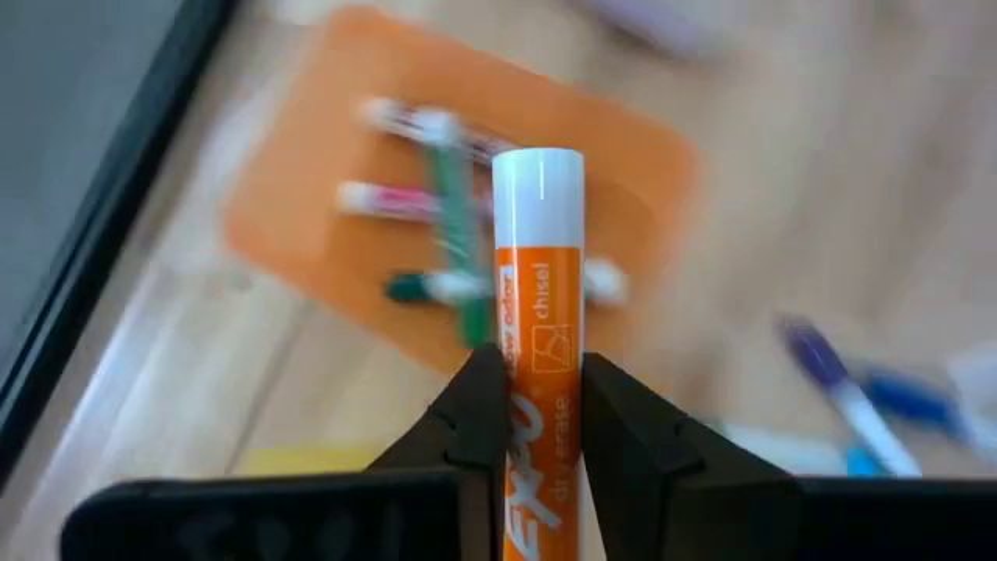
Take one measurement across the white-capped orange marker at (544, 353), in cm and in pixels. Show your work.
True size ~ 1.5 cm
Opposite edges: (503, 354), (583, 353)
Size in the image = sqrt((583 - 503)**2 + (354 - 353)**2) = 80 px
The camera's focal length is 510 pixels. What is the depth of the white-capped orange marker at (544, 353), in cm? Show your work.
Distance from the camera = focal length * true size / size in the image = 510 * 1.5 / 80 = 9.6 cm
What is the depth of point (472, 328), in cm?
25.0
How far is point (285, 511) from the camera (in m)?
0.036
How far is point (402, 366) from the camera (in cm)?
27.4
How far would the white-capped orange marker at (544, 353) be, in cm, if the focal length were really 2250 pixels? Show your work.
Distance from the camera = focal length * true size / size in the image = 2250 * 1.5 / 80 = 42.2 cm
